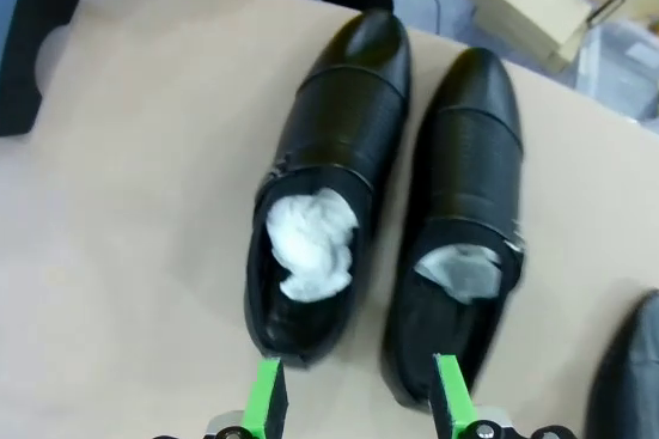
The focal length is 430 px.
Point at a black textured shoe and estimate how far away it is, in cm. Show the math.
Position in the image: (468, 154)
Endpoints: (406, 220), (519, 238)
Size in the image = sqrt((519 - 406)^2 + (238 - 220)^2) = 114 px
Actual size: about 7.4 cm
Distance = focal length * actual size / size in the image = 430 * 7.4 / 114 = 27.9 cm
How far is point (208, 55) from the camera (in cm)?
33.7
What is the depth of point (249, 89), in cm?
33.7
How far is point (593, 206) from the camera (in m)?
0.338
